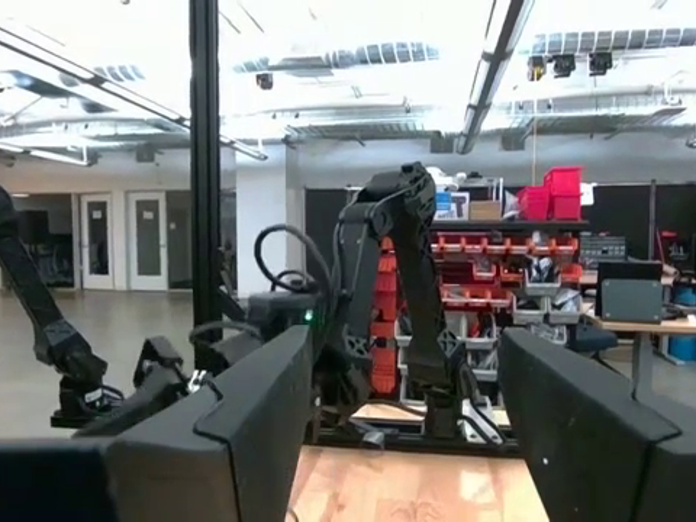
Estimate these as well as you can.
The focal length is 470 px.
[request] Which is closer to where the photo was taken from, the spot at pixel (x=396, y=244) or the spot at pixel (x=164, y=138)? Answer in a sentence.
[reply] Pretty sure it's the spot at pixel (x=396, y=244).
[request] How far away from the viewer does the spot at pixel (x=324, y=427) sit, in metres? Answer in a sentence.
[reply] I'd say 0.72 m.
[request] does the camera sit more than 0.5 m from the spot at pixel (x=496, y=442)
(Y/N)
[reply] Y
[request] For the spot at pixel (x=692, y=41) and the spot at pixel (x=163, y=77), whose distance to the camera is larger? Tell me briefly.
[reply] the spot at pixel (x=163, y=77)
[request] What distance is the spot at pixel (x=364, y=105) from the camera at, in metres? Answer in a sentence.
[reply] It's roughly 4.62 m from the lens.
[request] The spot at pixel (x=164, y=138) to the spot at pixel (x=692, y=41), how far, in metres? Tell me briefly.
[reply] Around 4.81 m.
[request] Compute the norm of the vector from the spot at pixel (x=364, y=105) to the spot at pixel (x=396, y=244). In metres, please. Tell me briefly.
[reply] Close to 4.29 m.
